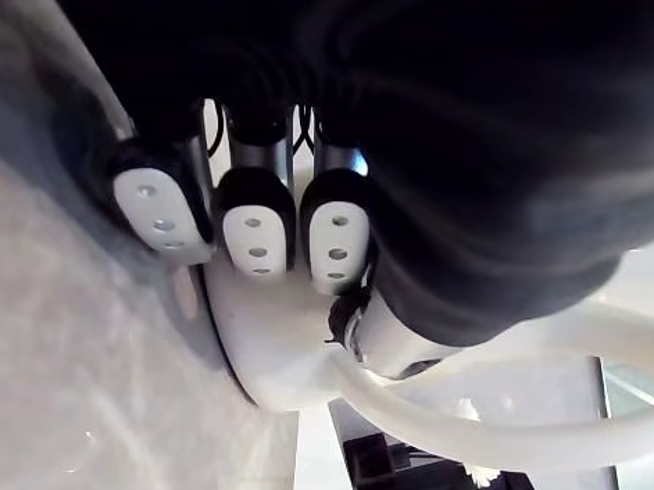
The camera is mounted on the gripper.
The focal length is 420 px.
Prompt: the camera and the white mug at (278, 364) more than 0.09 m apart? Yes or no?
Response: Yes

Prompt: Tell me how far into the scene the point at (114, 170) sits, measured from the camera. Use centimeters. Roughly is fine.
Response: Around 9 cm

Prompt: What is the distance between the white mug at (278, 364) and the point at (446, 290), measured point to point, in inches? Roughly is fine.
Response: Around 4 in

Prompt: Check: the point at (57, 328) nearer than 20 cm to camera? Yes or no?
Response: Yes

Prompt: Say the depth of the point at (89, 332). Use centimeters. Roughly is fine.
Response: Around 9 cm

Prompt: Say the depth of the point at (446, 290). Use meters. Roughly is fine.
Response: Around 0.07 m

